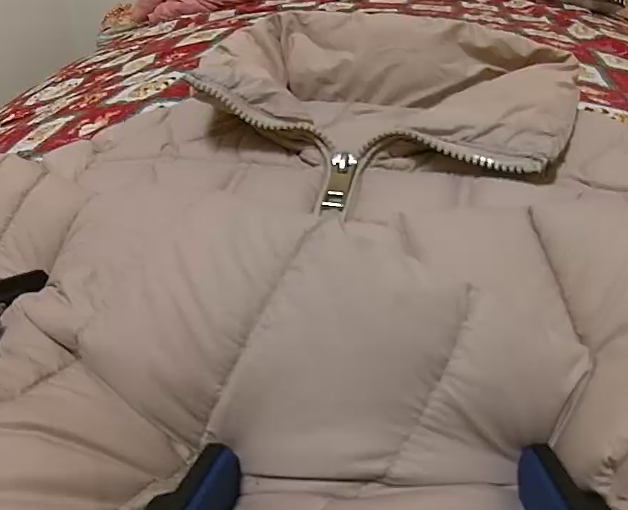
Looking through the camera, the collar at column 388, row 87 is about 26.7 centimeters away.
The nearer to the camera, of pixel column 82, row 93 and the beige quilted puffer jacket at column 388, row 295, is the beige quilted puffer jacket at column 388, row 295.
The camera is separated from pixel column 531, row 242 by 12.4 centimeters.
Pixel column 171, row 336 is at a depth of 12.0 centimeters.
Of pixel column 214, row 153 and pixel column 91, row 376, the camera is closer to pixel column 91, row 376.
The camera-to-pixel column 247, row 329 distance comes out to 11.8 centimeters.
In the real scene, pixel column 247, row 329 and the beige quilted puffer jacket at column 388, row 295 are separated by 3.9 centimeters, point to point.
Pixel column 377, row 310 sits 11.2 centimeters from the camera.
